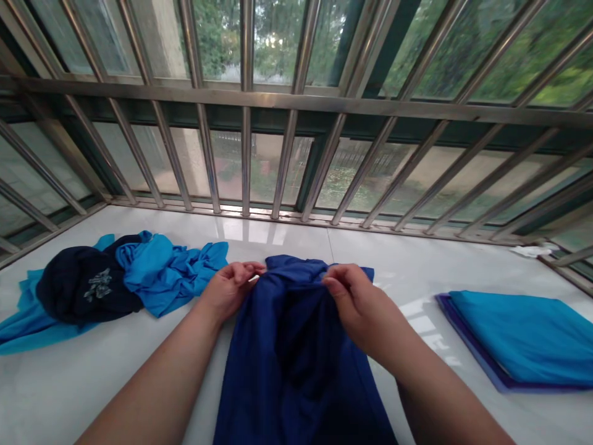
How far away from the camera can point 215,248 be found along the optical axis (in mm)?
488

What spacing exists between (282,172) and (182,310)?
477 mm

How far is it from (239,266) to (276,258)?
156 millimetres

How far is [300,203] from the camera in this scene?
691 mm

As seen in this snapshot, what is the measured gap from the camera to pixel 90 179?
502 millimetres

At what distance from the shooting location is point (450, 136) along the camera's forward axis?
51.5 cm

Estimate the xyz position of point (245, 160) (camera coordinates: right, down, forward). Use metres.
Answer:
(-0.131, -0.211, 0.469)

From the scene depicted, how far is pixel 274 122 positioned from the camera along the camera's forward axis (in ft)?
1.468

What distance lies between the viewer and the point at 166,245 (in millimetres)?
406

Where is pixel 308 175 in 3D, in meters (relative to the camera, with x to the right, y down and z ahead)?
(0.032, -0.192, 0.600)

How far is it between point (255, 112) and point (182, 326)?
1.917ft

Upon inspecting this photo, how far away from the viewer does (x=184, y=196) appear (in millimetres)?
566

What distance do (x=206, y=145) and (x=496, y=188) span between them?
35.08 inches

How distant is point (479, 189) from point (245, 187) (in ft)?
2.053

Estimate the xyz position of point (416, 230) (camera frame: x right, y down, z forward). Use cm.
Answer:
(38.9, 3.3, 71.6)

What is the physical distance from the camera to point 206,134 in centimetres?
41.6

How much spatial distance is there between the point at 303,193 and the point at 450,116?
1.282 feet

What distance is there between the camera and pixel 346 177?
4945 millimetres
